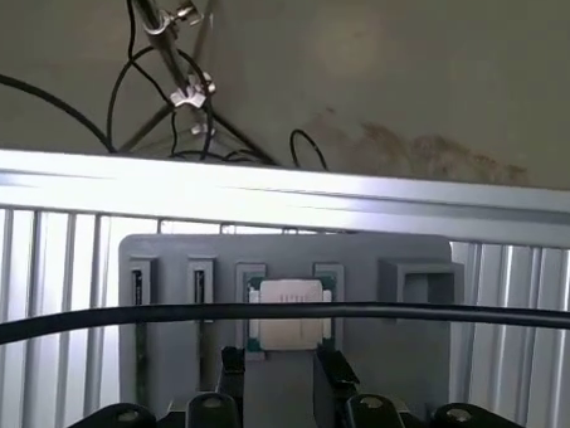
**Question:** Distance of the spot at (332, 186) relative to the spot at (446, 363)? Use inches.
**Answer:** Best guess: 5 in.

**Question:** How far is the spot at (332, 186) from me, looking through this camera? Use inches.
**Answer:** The camera is 13 in from the spot at (332, 186).

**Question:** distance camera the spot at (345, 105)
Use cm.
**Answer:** 120 cm.

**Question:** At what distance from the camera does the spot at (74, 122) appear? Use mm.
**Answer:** 1129 mm, roughly.

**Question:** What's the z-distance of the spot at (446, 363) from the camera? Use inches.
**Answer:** 13 in, roughly.

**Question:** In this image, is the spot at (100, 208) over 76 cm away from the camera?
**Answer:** no

